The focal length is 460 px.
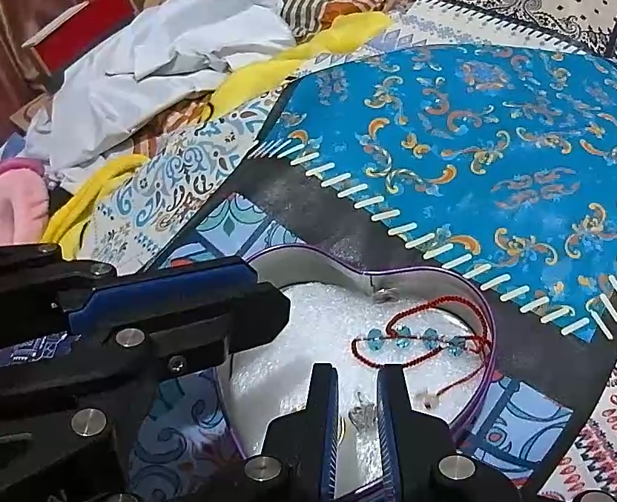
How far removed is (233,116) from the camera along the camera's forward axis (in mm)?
280

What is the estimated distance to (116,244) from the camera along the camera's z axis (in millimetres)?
305

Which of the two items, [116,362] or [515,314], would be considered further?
[515,314]

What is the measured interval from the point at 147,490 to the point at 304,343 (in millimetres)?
87

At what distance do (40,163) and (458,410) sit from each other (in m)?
0.70

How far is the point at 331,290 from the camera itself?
178mm

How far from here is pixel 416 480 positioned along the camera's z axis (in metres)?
0.07

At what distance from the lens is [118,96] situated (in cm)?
62.6

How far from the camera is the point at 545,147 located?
21.5cm

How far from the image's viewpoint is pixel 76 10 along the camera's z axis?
90.9cm

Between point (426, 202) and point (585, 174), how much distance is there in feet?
0.28

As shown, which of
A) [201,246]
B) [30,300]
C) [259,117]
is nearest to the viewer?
[30,300]

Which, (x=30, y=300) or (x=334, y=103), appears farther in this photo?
(x=334, y=103)

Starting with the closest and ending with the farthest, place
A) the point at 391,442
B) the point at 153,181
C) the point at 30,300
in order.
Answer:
the point at 391,442
the point at 30,300
the point at 153,181

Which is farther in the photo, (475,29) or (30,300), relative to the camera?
(475,29)

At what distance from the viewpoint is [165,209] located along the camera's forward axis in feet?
0.96

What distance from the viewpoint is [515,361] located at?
165 mm

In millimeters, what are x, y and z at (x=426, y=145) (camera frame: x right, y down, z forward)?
(62, -56, 233)

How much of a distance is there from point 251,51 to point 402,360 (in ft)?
2.03

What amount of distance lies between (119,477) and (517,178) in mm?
210

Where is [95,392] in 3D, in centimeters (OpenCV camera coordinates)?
(-4.3, 2.8, 8.2)

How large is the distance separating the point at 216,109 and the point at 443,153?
25.0 cm

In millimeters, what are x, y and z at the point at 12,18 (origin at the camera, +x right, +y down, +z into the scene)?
(-1074, -828, 1228)
